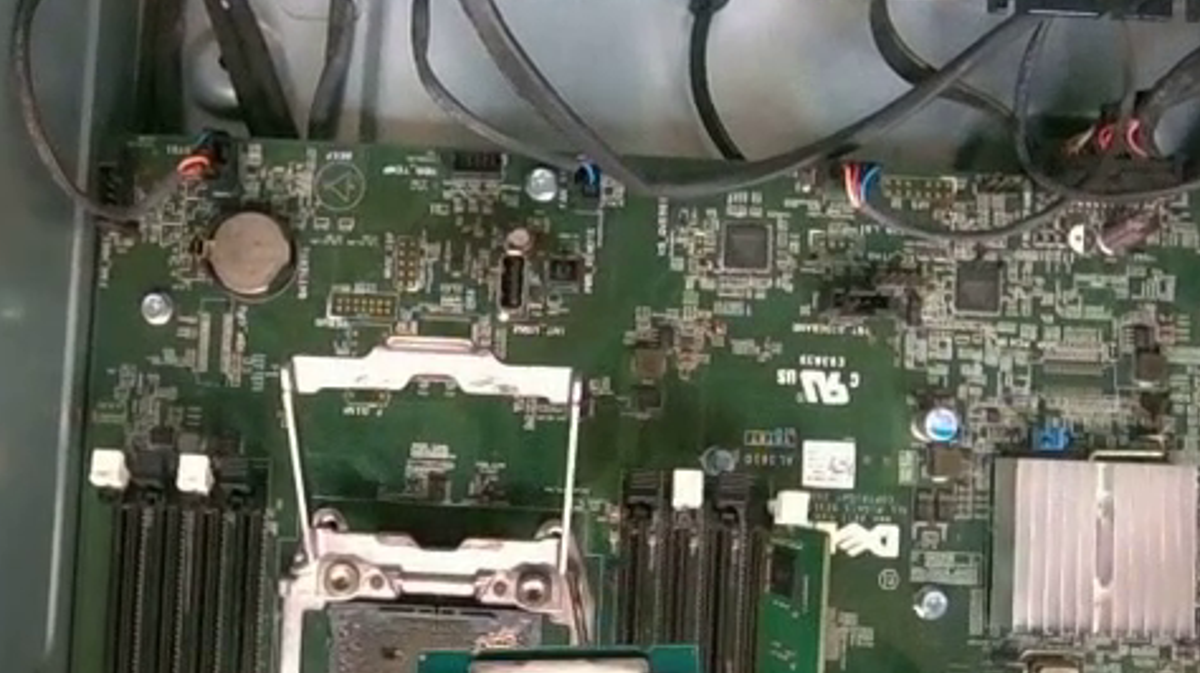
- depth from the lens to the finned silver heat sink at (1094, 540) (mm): 235
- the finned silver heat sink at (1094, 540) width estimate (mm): 46
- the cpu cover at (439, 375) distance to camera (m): 0.248
